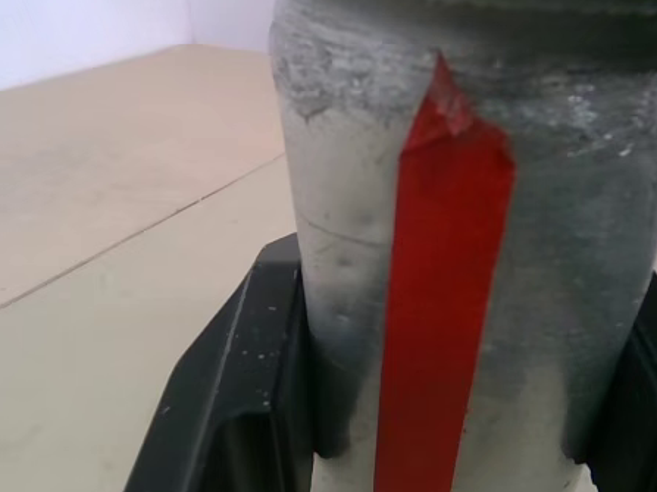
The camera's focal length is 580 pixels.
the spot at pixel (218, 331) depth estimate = 6.9 centimetres
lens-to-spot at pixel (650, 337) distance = 6.3 centimetres
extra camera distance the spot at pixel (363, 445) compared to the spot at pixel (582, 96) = 2.3 centimetres
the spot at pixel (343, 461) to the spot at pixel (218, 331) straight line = 2.5 centimetres
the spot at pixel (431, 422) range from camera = 6.5 centimetres
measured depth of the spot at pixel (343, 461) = 7.8 centimetres
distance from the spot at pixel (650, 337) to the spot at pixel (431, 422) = 2.7 centimetres
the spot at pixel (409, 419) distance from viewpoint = 6.5 centimetres
